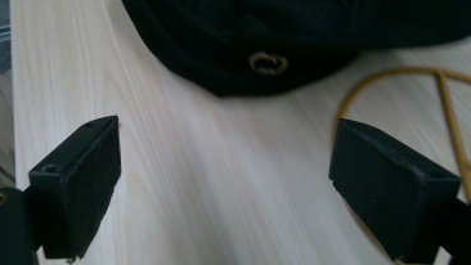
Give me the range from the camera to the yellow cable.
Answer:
approx. 21.1 cm
